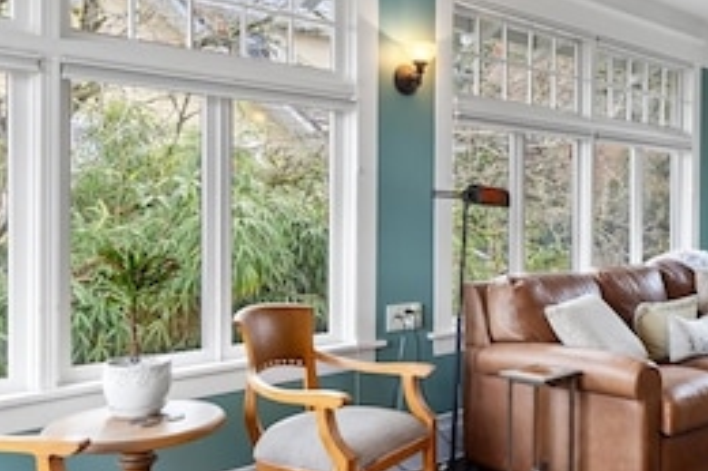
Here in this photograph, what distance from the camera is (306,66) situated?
3.73 metres

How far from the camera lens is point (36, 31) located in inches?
121

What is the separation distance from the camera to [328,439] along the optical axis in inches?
109

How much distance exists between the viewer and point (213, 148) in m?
3.51

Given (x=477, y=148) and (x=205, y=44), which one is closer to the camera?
(x=205, y=44)

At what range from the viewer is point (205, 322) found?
353 centimetres

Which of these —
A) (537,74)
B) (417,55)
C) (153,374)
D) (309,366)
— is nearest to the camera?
(153,374)

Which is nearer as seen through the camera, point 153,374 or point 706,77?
point 153,374

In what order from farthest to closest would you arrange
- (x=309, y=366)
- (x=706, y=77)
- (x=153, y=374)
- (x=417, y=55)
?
1. (x=706, y=77)
2. (x=417, y=55)
3. (x=309, y=366)
4. (x=153, y=374)

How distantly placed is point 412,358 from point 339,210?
2.62 ft

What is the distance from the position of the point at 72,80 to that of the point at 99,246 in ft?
1.93

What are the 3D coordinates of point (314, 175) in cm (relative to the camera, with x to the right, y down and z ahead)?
(-15, -27, 382)

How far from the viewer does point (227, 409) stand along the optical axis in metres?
3.48

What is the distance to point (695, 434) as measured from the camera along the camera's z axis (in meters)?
3.40

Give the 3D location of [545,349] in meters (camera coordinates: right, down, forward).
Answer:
(0.88, 0.53, 3.70)

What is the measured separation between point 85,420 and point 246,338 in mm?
666

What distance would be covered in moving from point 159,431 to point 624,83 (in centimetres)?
385

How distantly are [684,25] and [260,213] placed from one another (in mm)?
3488

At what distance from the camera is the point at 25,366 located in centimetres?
312

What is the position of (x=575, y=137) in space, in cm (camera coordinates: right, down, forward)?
(134, -60, 486)

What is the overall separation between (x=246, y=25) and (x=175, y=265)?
102 cm

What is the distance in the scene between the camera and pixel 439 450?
13.3ft

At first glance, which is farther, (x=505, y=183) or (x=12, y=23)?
(x=505, y=183)
